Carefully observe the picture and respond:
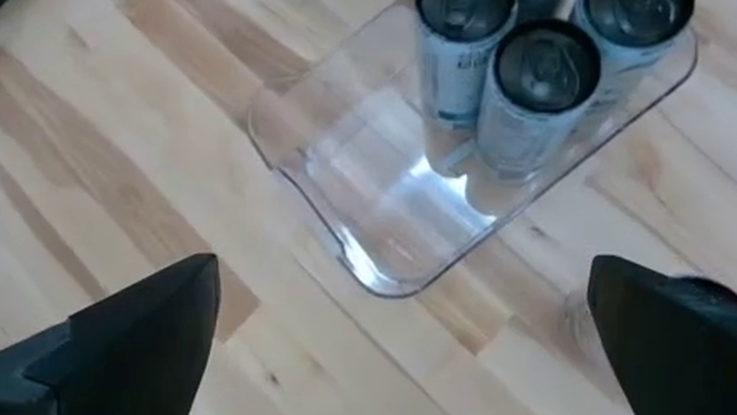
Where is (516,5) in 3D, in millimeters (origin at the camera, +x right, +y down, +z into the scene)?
(79, -108, 288)

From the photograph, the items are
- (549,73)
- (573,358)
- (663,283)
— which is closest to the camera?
(663,283)

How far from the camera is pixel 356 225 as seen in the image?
17.38 inches

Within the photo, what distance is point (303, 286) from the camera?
0.438m

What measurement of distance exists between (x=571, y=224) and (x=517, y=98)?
174 millimetres

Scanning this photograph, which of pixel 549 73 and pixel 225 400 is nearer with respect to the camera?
pixel 549 73

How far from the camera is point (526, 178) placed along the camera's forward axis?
41.3cm

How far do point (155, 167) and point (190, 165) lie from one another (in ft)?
0.109

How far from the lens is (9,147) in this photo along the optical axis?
0.500 meters

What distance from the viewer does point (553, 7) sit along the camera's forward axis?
31.6cm

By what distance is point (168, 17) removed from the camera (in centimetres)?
50.2

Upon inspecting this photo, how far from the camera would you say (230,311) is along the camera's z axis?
443 millimetres

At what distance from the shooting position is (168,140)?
0.478 m

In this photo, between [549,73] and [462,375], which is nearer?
[549,73]

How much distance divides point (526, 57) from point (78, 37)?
43.9 cm

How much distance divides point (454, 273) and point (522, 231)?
62 millimetres

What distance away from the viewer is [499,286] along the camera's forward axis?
1.371 feet

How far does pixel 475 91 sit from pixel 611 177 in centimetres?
14.8

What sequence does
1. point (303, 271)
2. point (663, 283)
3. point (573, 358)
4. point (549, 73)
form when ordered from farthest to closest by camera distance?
1. point (303, 271)
2. point (573, 358)
3. point (549, 73)
4. point (663, 283)

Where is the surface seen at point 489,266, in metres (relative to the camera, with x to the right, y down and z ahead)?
(0.093, 0.045, 0.422)

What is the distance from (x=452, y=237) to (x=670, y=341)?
34.6 cm

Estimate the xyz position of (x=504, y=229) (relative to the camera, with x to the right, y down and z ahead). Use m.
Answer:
(0.105, 0.017, 0.425)

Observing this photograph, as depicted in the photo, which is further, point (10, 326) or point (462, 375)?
point (10, 326)
